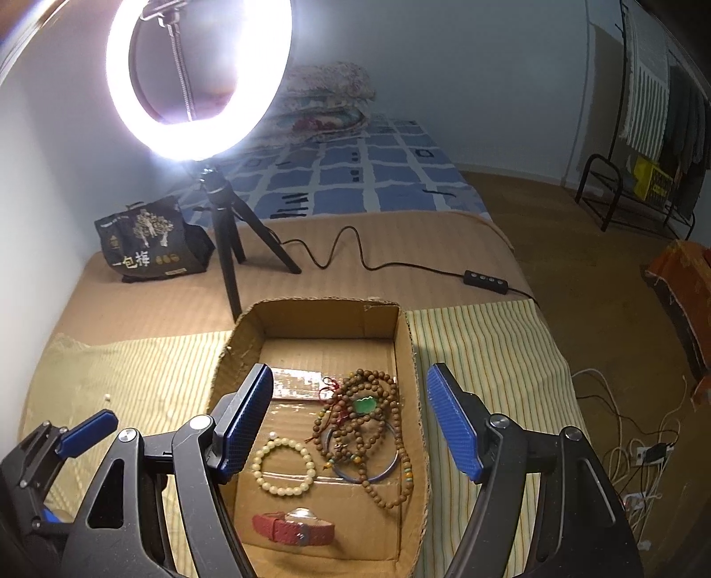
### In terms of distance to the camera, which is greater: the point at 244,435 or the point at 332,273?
the point at 332,273

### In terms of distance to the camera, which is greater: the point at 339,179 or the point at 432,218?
the point at 339,179

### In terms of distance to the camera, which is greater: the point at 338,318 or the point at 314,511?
the point at 338,318

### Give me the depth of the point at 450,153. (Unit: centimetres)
~137.8 cm

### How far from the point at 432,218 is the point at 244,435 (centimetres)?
~48.7 cm

